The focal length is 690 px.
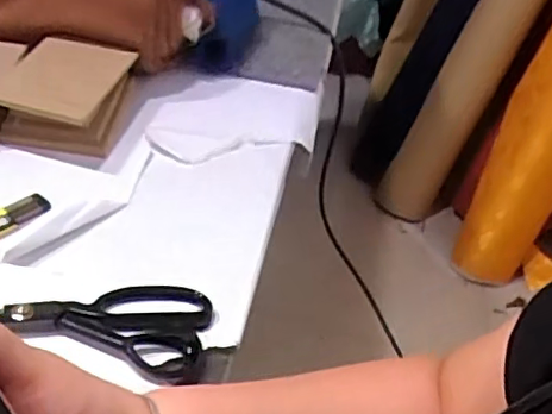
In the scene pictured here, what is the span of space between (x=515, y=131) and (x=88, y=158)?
126.4 cm

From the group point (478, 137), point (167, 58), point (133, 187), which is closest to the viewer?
point (133, 187)

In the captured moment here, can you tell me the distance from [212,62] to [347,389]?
19.21 inches

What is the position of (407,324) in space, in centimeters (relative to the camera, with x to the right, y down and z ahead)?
(34.4, 31.9, 193.2)

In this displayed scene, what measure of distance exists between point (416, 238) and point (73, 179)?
1469mm

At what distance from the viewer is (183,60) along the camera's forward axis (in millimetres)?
754

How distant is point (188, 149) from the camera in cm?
66.2

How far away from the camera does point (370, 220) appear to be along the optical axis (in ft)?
6.18

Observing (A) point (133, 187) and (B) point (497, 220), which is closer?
(A) point (133, 187)

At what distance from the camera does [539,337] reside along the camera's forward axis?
32.1 cm

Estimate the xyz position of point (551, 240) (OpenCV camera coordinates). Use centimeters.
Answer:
(64.3, 8.8, 180.3)

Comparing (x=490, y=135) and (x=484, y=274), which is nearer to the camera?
(x=484, y=274)

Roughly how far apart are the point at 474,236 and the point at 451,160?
27.7 centimetres

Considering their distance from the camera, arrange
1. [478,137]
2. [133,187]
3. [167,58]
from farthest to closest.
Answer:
[478,137]
[167,58]
[133,187]

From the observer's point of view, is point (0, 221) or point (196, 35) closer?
point (0, 221)

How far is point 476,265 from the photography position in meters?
1.75

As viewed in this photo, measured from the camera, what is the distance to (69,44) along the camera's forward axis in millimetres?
663

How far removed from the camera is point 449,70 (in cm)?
180.0

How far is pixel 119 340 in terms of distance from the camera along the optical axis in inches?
18.06

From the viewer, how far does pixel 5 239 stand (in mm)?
513

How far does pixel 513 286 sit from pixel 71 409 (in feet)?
5.30

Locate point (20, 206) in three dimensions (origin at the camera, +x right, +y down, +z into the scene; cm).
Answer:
(-21.0, -0.2, 54.1)

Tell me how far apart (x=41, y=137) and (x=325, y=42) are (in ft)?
1.45
